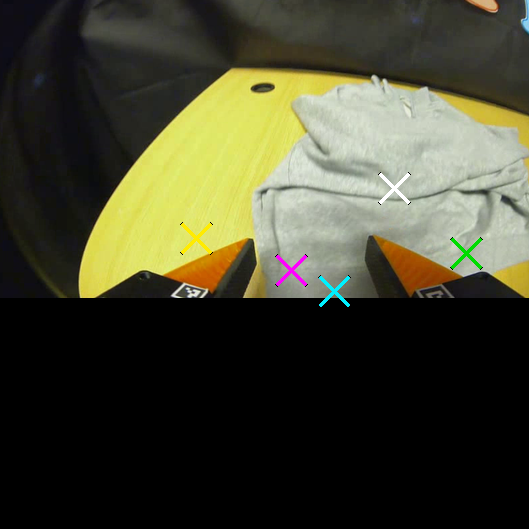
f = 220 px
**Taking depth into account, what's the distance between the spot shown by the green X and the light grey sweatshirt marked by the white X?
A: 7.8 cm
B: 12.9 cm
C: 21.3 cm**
B

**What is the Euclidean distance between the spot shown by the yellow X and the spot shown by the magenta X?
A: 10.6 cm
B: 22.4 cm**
A

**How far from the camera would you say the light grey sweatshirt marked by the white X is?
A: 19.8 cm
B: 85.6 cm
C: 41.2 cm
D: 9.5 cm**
A

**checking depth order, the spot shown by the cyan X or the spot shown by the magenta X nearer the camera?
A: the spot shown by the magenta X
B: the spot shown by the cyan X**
B

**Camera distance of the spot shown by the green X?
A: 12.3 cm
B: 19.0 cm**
A

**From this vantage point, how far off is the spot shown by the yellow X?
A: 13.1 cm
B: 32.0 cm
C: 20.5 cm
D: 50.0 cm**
C

